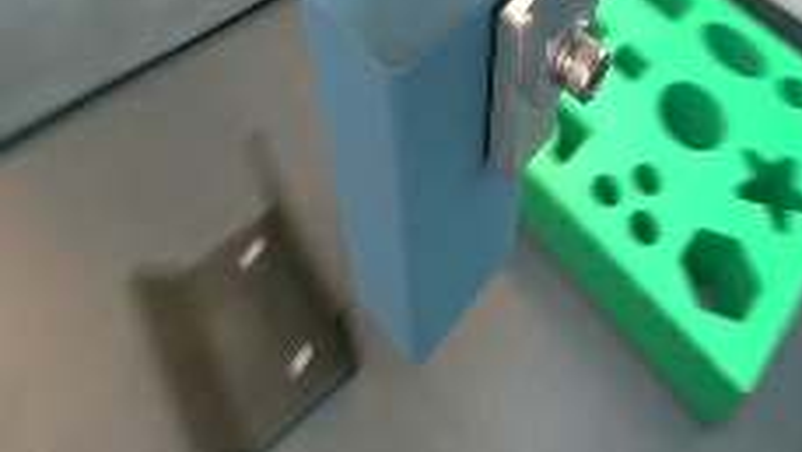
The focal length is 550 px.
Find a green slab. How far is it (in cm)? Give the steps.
Location: (716, 173)
Opposite edges: (599, 299), (788, 47)
Size in the image = √((788 − 599)² + (299 − 47)²) = 315 px
Real size ≈ 23.1 cm
Distance = focal length × real size ÷ size in the image = 550 × 23.1 ÷ 315 = 40.3 cm
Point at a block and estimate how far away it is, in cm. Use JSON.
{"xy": [397, 12], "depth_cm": 11.1}
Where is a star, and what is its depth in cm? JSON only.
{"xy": [772, 183], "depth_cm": 40.6}
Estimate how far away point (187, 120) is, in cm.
46.4
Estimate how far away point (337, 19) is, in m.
0.111
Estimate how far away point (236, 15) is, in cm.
51.3
